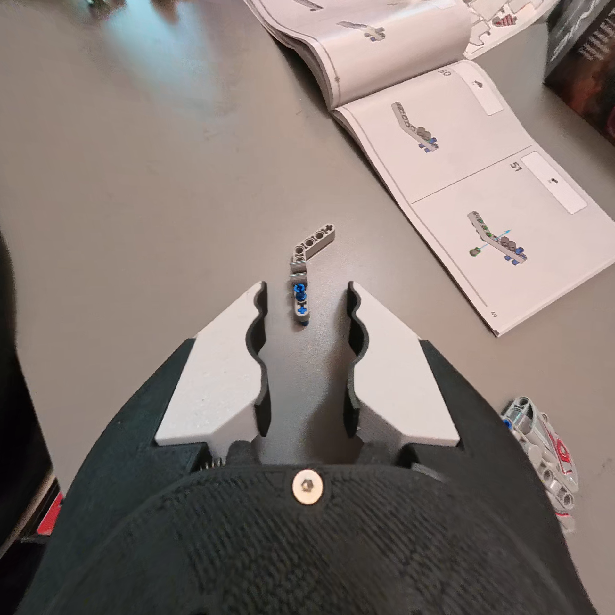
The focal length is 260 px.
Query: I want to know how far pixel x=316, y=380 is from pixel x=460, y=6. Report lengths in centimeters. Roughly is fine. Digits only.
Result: 29
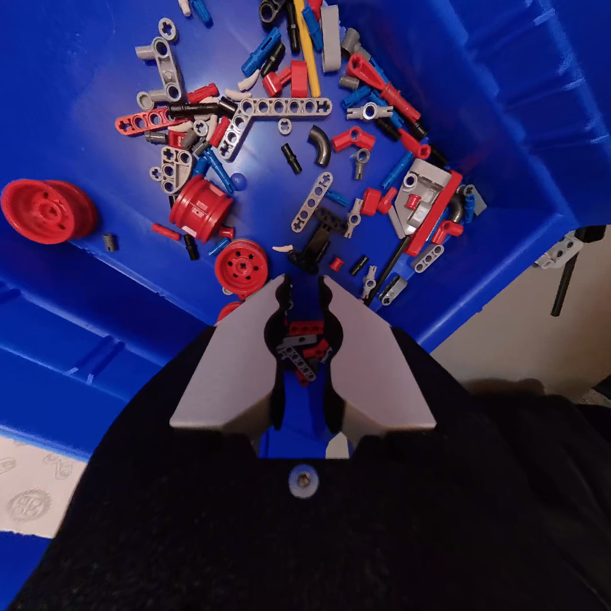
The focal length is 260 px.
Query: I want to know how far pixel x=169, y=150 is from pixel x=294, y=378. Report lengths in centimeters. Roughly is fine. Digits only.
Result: 17
